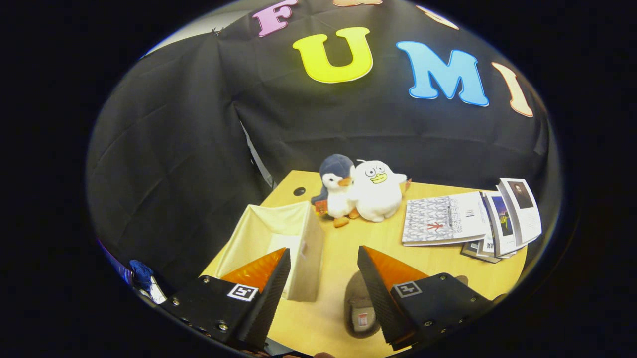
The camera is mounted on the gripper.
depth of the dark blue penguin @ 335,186 Approximately 42 centimeters
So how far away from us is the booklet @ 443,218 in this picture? Approximately 34 centimeters
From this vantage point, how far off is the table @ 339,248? Approximately 43 centimeters
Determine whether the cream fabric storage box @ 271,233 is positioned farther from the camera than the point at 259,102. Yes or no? No
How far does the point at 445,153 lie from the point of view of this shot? Approximately 49 centimeters
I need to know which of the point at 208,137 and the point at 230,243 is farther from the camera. The point at 208,137
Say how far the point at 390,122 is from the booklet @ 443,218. Approximately 43 centimeters
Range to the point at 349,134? Approximately 65 centimeters
